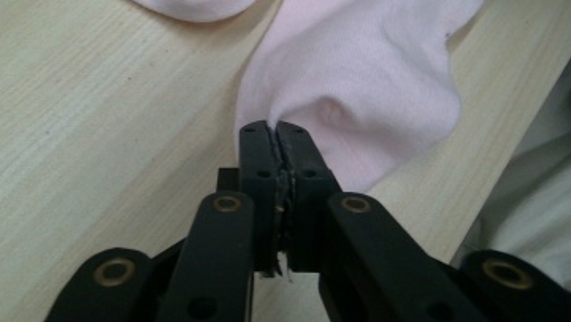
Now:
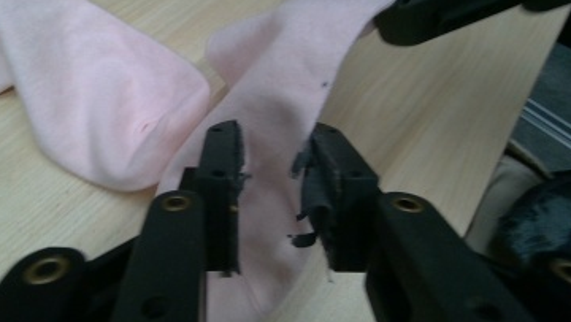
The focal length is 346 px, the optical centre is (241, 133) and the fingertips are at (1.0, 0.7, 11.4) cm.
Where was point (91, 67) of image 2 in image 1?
out of view
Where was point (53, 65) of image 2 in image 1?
out of view
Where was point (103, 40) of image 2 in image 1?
out of view
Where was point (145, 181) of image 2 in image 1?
[220, 11]
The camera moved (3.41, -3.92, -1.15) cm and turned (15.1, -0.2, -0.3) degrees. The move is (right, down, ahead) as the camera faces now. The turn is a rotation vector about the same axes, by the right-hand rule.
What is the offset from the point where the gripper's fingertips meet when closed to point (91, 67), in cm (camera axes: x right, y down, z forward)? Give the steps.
Same point in image 1: out of view, so can't triangulate
Depth ≈ 17.2 cm
Right of the camera = (x - centre x) · depth / focal length = (91 - 241) · 17.2 / 346 = -7.5 cm
Down from the camera = (y - centre y) · depth / focal length = (67 - 133) · 17.2 / 346 = -3.3 cm
From the fingertips = (right, down, depth) - fingertips = (-7.5, -3.3, 17.2) - (1.0, 0.7, 11.4) = (-8.5, -4.0, 5.8) cm
Would the fingertips close on that exact spot? no
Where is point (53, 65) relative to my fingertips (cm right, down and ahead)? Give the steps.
Same point in image 1: out of view, so can't triangulate
Depth ≈ 16.5 cm
Right of the camera = (x - centre x) · depth / focal length = (53 - 241) · 16.5 / 346 = -9.0 cm
Down from the camera = (y - centre y) · depth / focal length = (65 - 133) · 16.5 / 346 = -3.2 cm
From the fingertips = (right, down, depth) - fingertips = (-9.0, -3.2, 16.5) - (1.0, 0.7, 11.4) = (-10.0, -3.9, 5.1) cm
Would the fingertips close on that exact spot? no
